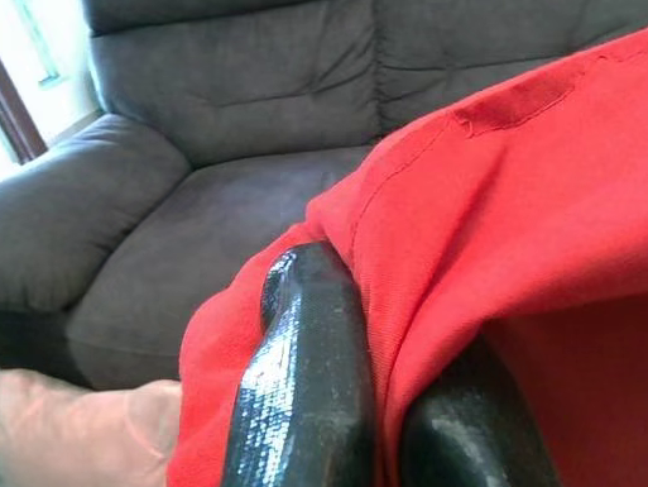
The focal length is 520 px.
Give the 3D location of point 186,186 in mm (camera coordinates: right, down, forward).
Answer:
(-274, -113, 1017)

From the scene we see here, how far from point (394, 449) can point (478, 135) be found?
0.05m

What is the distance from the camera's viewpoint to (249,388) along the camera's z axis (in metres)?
0.06

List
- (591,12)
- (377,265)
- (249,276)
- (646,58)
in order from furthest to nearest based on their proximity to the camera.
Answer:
(591,12) → (249,276) → (646,58) → (377,265)

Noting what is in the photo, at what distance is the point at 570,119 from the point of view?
3.21 inches

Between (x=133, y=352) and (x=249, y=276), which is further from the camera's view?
(x=133, y=352)

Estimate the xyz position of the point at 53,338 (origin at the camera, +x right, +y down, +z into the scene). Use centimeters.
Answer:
(-42.4, 14.8, 80.6)

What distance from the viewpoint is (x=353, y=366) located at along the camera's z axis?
0.06 meters

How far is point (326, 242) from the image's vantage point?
0.09 meters

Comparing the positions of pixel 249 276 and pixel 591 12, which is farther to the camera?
pixel 591 12

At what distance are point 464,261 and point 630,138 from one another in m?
0.03

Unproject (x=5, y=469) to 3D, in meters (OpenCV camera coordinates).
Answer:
(-0.493, 0.350, 0.801)

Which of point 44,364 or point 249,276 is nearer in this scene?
point 249,276

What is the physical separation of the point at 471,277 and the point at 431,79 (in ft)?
3.24

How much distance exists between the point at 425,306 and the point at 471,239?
0.01 metres

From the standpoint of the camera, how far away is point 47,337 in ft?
2.65

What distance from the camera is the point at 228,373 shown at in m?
0.10

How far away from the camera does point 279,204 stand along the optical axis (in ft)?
2.79

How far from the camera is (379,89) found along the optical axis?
101.6cm

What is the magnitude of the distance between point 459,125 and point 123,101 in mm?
1164

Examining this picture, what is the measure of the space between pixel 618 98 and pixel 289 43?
101.2 cm

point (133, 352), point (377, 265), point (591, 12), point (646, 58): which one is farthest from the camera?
point (591, 12)

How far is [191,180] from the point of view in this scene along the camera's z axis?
1040mm
